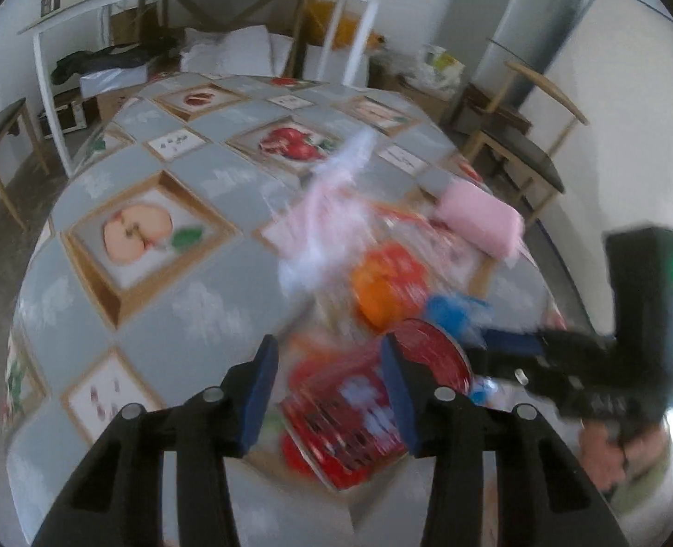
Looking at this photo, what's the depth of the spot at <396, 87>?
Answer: Maybe 124.8 cm.
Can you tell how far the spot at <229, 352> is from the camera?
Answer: Roughly 17.1 cm from the viewpoint.
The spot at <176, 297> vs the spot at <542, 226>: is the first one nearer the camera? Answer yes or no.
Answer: yes
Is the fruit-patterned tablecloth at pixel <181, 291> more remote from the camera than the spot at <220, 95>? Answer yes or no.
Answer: no
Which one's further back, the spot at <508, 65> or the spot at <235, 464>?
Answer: The spot at <508, 65>, it's more distant.
